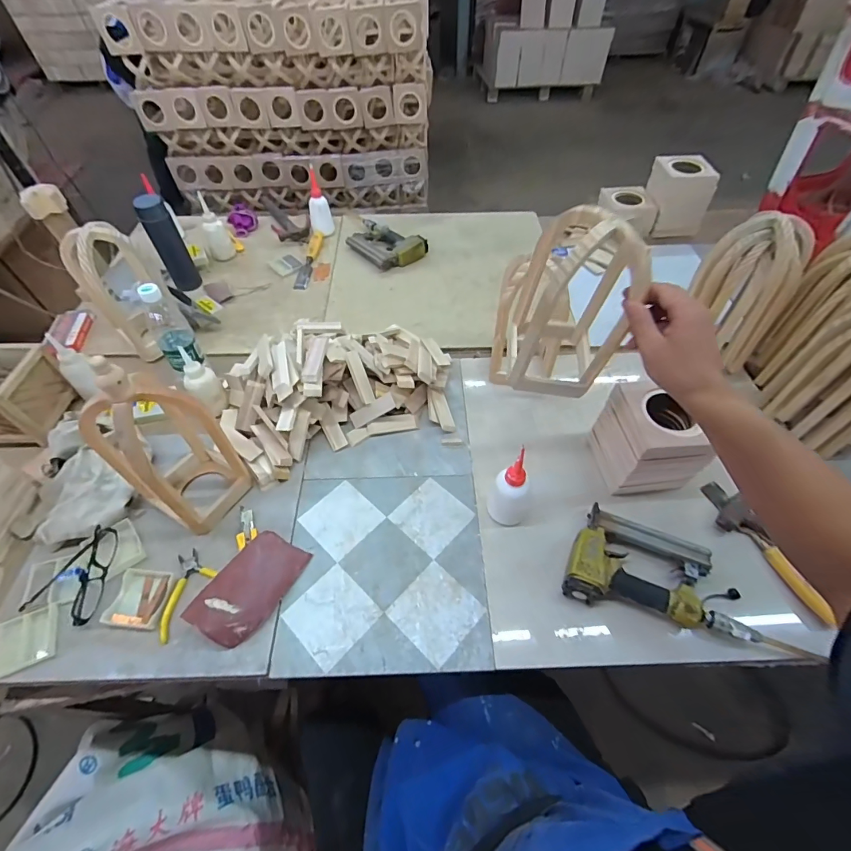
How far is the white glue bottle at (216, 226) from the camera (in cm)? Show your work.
Edges: (199, 191), (218, 261)
Actual size ~ 19.1 cm
Size in pixels = sqrt((218 - 199)**2 + (261 - 191)**2) = 73 px
Focal length ~ 410 px
Distance from the camera = focal length * actual size / size in pixels = 410 * 19.1 / 73 = 107.3 cm
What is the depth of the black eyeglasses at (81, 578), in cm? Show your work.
Edges: (105, 526), (23, 611)
Actual size ~ 17.3 cm
Size in pixels = sqrt((105 - 23)**2 + (611 - 526)**2) = 118 px
Distance from the camera = focal length * actual size / size in pixels = 410 * 17.3 / 118 = 60.1 cm
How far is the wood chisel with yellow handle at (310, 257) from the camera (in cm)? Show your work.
Edges: (319, 232), (299, 290)
Actual size ~ 16.6 cm
Size in pixels = sqrt((319 - 299)**2 + (290 - 232)**2) = 61 px
Distance from the camera = focal length * actual size / size in pixels = 410 * 16.6 / 61 = 111.6 cm
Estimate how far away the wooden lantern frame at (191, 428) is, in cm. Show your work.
Edges: (90, 360), (239, 501)
Actual size ~ 29.5 cm
Size in pixels = sqrt((239 - 90)**2 + (501 - 360)**2) = 205 px
Distance from the camera = focal length * actual size / size in pixels = 410 * 29.5 / 205 = 59.0 cm
